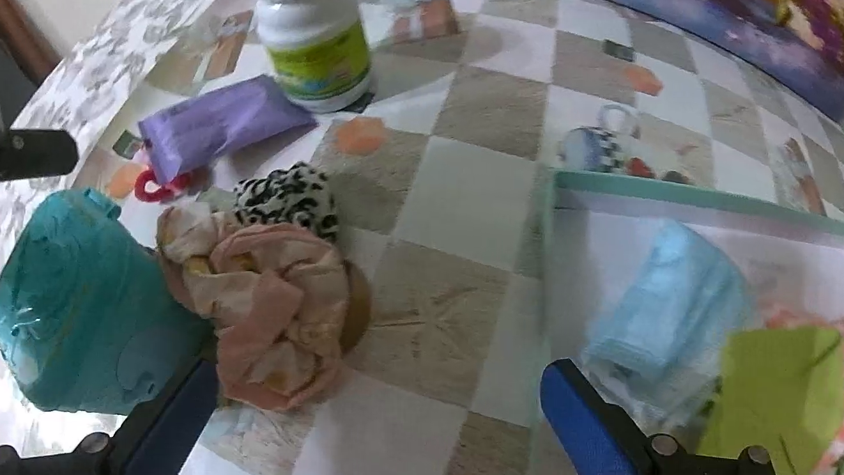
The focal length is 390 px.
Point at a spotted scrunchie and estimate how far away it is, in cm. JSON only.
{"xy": [289, 201], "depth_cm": 16.7}
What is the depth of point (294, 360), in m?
0.150
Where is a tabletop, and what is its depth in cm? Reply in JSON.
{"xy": [471, 268], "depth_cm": 18.0}
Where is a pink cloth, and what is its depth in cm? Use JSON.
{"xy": [273, 312], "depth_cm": 13.9}
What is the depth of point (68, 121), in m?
0.306
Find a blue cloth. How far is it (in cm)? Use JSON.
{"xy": [669, 306], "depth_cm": 12.6}
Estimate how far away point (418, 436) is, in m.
0.152
